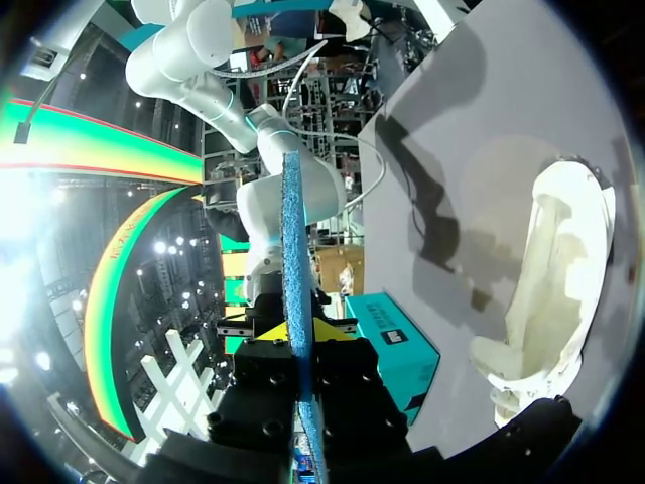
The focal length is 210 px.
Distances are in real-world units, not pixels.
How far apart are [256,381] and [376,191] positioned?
734 millimetres

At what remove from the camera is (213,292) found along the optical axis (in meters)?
6.710

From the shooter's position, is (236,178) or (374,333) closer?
(374,333)

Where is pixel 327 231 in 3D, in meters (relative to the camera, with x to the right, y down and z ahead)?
(0.230, -0.186, 4.074)

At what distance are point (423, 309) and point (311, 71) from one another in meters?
2.890

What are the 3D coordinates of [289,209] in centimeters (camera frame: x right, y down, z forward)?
(-1.0, -1.3, 8.8)

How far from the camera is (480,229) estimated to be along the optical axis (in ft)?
0.831

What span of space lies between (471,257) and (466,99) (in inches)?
10.22

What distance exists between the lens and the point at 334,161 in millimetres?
2158

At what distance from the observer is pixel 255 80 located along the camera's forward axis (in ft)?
6.754

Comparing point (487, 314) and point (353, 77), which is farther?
point (353, 77)

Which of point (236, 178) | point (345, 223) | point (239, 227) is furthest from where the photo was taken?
point (345, 223)

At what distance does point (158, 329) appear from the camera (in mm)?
4215

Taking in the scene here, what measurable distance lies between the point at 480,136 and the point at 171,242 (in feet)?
21.227

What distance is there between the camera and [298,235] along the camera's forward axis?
0.085 meters

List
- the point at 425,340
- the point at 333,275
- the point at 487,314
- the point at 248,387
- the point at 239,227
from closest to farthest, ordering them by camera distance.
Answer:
the point at 248,387
the point at 487,314
the point at 425,340
the point at 239,227
the point at 333,275

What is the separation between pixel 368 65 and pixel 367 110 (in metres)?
0.709

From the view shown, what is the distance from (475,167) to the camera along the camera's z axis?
0.805ft

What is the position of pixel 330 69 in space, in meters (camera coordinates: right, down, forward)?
(0.195, -2.217, 2.089)

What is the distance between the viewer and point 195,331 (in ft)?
18.378

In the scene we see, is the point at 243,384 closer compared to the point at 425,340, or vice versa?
the point at 243,384

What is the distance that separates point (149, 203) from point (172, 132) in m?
2.235

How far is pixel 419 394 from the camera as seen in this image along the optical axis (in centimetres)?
35.9
